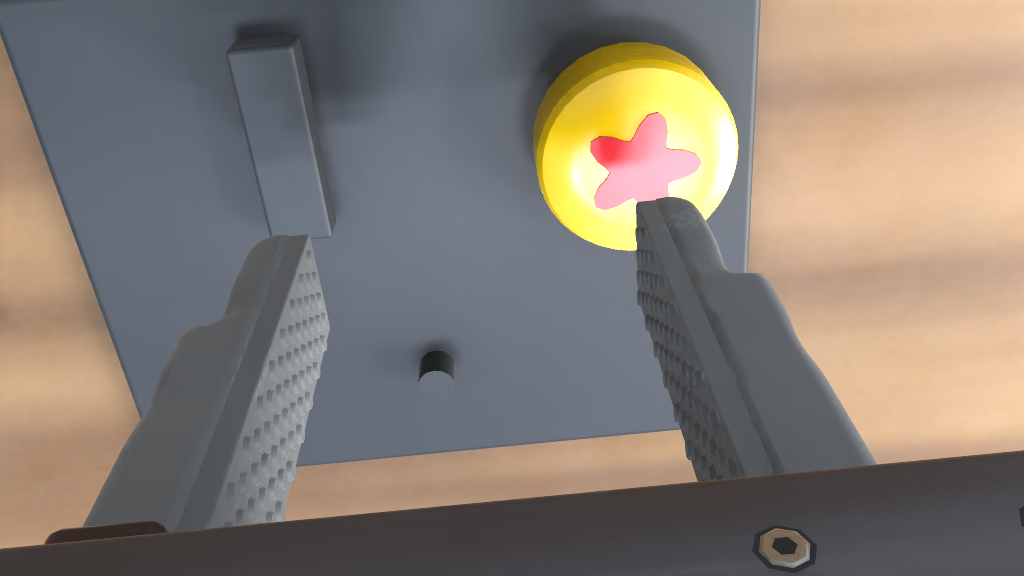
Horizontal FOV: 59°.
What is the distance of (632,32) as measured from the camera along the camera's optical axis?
19.4 cm

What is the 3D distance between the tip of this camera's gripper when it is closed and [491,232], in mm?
53

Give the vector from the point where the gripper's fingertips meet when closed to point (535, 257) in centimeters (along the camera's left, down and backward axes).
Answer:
(-1.2, -0.3, -5.6)

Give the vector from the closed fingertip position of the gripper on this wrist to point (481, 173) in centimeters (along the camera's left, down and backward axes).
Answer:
(0.1, -2.2, -4.5)

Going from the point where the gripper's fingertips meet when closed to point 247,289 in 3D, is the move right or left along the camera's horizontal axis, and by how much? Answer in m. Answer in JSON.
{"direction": "left", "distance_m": 0.035}

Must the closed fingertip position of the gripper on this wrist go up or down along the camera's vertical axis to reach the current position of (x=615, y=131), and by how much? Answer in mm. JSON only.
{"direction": "up", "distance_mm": 28}

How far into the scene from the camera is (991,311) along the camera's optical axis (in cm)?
24.0

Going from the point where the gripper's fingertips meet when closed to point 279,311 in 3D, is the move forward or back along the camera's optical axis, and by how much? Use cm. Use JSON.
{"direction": "back", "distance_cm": 2.8}

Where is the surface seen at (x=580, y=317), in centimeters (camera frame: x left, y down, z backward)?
(-1.7, 0.7, -22.9)

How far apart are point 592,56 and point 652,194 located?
32mm

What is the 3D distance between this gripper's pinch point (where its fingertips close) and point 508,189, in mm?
51

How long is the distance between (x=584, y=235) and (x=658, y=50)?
1.65 inches

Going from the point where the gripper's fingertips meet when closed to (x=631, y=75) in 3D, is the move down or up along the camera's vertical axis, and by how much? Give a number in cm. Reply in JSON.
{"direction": "up", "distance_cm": 3.8}

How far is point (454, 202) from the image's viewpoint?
212 millimetres

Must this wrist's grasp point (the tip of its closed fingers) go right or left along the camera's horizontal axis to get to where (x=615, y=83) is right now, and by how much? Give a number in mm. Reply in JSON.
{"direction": "right", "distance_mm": 27}

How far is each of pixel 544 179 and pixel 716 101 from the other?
0.039 meters

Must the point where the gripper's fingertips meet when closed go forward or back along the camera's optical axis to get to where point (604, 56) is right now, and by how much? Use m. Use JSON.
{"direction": "forward", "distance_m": 0.026}

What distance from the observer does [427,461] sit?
10.09 inches

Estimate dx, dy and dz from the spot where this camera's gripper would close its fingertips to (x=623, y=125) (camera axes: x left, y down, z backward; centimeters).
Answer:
(-2.9, -2.9, -2.1)

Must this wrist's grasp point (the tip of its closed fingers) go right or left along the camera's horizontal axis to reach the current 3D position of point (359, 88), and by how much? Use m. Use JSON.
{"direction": "left", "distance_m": 0.027}
